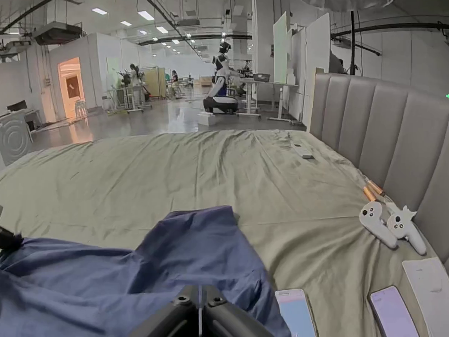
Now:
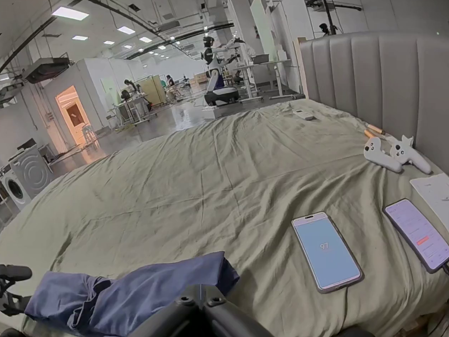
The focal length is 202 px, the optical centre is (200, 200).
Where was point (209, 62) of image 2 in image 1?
[219, 68]
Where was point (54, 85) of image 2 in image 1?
[60, 52]
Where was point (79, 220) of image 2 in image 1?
[33, 216]
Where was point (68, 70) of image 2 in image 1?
[78, 41]
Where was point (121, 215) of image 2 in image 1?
[74, 226]
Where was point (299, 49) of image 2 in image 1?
[313, 79]
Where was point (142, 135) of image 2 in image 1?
[133, 124]
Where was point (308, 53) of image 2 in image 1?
[323, 86]
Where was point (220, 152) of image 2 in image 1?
[201, 173]
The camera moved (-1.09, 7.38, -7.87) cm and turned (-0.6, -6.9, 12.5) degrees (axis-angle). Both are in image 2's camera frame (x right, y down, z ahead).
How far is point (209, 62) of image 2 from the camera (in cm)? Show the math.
Same point in image 1: (219, 68)
Lens distortion: too large to triangulate
Estimated depth ≈ 343.2 cm
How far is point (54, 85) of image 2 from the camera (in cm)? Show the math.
Same point in image 1: (60, 52)
Lens distortion: too large to triangulate
Estimated depth ≈ 542.4 cm
